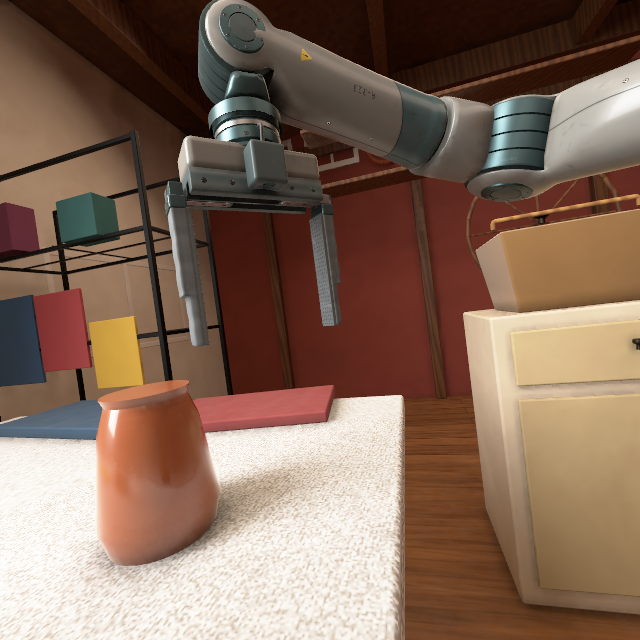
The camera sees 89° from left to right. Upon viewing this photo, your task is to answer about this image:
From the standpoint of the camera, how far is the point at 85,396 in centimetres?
208.2

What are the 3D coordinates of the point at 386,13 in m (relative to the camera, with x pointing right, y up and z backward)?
(0.506, 2.330, -2.482)

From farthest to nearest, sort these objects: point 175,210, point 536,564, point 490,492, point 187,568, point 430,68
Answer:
point 430,68 → point 490,492 → point 536,564 → point 187,568 → point 175,210

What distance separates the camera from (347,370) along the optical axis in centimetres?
354.9

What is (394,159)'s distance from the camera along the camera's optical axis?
0.393m

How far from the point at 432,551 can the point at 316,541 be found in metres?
1.288

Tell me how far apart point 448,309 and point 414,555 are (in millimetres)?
2388

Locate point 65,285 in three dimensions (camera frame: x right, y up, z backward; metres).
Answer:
(-1.593, 0.216, -2.044)

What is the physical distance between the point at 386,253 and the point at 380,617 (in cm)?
332.0

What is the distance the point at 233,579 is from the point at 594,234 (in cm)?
120.4

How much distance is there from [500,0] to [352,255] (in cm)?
225.9

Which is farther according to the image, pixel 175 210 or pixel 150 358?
pixel 150 358

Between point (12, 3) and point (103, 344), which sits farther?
point (12, 3)

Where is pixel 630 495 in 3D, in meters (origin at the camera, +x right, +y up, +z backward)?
(0.897, -0.507, -0.943)

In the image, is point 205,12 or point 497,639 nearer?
point 205,12

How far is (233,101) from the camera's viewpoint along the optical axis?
0.286 meters

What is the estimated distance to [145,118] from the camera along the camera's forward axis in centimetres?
310.2

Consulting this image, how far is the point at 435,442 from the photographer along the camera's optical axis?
229.9 cm

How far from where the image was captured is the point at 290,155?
317 millimetres

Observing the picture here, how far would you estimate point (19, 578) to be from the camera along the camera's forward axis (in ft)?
1.121

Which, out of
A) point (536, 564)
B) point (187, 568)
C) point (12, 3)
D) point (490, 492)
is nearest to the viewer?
point (187, 568)

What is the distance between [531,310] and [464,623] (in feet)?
3.273

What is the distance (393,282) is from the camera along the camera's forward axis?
11.070ft
